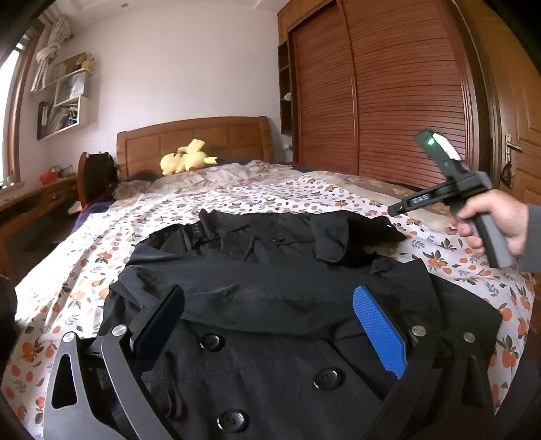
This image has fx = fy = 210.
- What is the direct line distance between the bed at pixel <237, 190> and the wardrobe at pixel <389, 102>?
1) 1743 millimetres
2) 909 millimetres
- 2
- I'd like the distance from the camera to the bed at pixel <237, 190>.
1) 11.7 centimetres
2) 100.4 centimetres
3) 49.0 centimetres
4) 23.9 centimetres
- 2
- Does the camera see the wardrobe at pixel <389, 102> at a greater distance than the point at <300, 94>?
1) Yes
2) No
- 2
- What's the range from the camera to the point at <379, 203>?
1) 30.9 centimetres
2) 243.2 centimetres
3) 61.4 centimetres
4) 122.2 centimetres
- 3
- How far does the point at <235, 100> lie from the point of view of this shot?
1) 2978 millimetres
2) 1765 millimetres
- 2
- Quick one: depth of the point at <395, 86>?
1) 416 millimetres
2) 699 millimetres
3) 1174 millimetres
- 2
